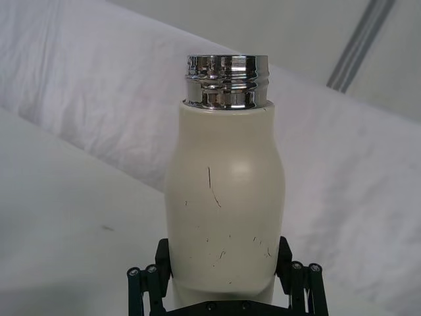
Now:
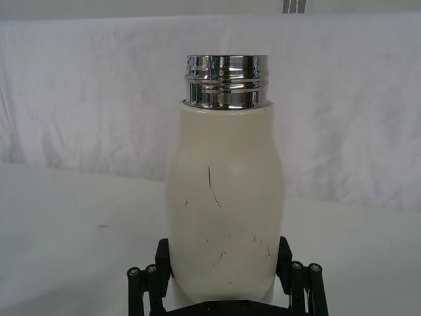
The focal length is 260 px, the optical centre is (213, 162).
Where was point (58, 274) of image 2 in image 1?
[57, 268]
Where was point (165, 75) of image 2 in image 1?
hidden
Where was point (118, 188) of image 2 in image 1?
[126, 188]
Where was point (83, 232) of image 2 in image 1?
[87, 228]
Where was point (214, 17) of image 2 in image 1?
[273, 68]
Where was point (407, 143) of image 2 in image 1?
[400, 243]
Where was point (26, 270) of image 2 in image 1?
[28, 253]
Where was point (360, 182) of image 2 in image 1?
[346, 261]
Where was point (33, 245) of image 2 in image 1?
[38, 226]
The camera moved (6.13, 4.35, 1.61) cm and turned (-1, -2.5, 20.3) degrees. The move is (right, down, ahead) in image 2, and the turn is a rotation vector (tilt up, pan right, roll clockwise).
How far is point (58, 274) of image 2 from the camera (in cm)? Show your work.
In image 1: (57, 268)
Lens distortion: small
Corrected for the turn = (57, 268) rotated by (1, 2.5, -20.3) degrees = (117, 305)
Parallax in x = 117 − 58 = 59 px
Pixels from centre = 117 − 213 = -96 px
Depth = (focal length × move right − pixels from centre × move ahead) / parallax = (260 × 6.13 − (-96) × 1.61) / 59 = (1593.8 − (-154.56)) / 59 = 1748.36 / 59 = 29.6 cm
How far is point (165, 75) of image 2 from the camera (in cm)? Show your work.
In image 1: hidden, so can't triangulate
Depth by eye ≈ 51.1 cm
